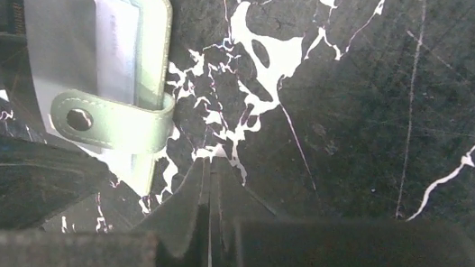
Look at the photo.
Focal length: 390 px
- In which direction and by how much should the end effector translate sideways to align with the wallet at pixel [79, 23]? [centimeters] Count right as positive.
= -5.3
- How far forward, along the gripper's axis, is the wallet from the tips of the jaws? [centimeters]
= 4.7
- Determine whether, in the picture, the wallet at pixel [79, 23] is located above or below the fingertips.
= above
